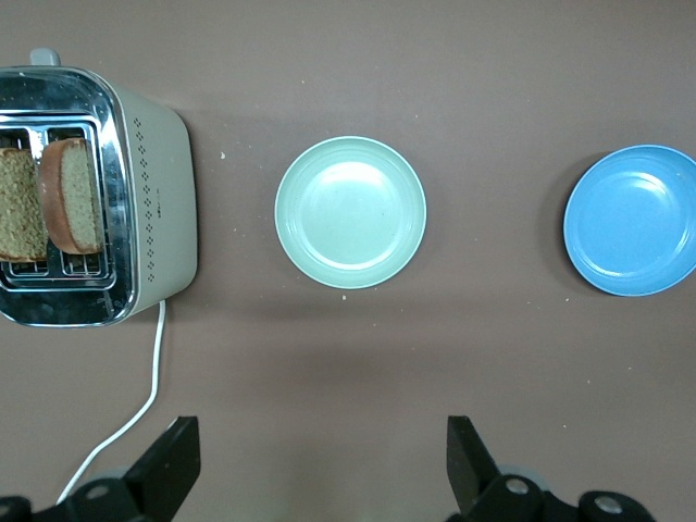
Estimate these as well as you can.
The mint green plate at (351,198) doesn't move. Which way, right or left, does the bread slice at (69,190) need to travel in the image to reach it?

Right.

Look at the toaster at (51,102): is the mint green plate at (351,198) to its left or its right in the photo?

Right.

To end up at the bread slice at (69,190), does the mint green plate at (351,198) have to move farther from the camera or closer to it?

Closer.

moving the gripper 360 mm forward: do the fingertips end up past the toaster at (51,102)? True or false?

True.

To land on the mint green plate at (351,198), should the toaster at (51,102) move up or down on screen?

Down.

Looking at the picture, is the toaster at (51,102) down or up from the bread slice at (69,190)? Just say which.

Up.

